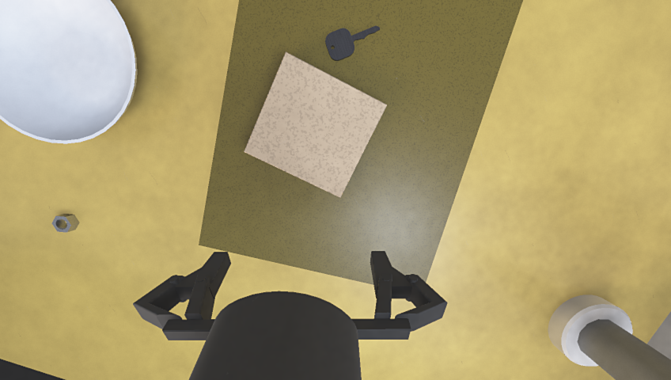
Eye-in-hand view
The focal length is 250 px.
The box at (314, 126) has a depth from the camera of 257 mm.
The bowl at (64, 68) has a depth from the camera of 264 mm.
The key at (345, 42) has a depth from the camera of 262 mm.
The nut at (62, 225) has a depth from the camera of 295 mm.
Point (481, 332) has a depth from the camera of 333 mm.
Point (202, 86) has a depth from the camera of 273 mm.
The camera is separated from point (297, 34) by 263 mm.
Straight-line distance, point (202, 86) to the key at (345, 42): 163 mm.
